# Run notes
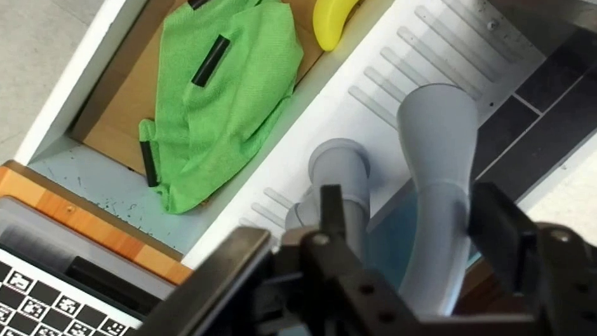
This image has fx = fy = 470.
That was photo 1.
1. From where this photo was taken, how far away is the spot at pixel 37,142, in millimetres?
about 395 mm
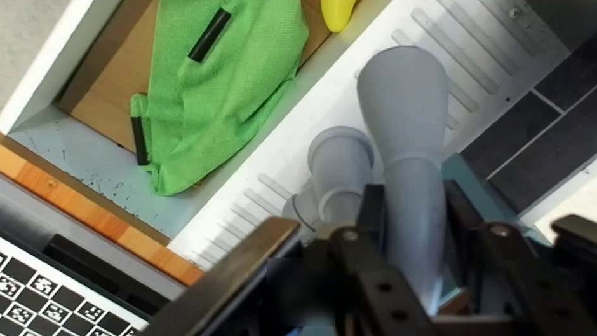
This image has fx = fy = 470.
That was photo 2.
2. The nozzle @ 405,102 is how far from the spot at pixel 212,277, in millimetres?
about 100 mm
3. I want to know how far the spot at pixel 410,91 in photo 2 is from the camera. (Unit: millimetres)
about 173 mm
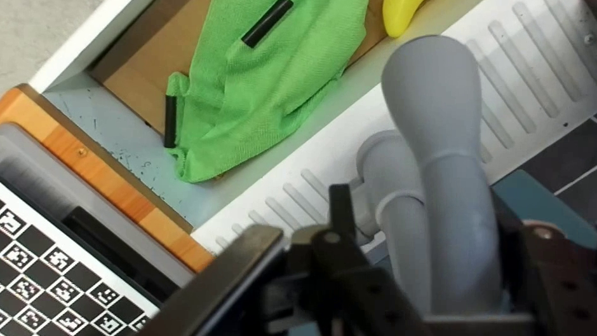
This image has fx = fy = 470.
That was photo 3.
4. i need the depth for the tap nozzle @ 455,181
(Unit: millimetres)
about 145 mm
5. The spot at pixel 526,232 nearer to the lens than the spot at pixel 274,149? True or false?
true
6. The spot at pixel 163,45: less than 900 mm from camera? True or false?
true
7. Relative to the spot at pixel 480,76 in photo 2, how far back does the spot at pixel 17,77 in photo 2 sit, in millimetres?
about 640 mm
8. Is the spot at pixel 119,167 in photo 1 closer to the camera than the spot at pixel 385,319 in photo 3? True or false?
false
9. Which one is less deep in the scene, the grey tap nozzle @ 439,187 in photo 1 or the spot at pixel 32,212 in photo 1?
the grey tap nozzle @ 439,187 in photo 1
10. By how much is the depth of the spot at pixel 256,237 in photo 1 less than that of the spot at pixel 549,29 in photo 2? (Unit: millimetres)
177 mm
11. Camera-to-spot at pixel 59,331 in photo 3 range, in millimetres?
about 371 mm
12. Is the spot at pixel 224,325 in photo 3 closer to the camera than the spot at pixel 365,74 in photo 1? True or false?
true
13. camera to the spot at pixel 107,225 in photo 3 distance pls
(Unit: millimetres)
about 364 mm
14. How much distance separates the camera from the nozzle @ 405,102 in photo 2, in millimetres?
about 171 mm
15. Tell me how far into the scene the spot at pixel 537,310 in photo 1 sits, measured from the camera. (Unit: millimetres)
about 96 mm
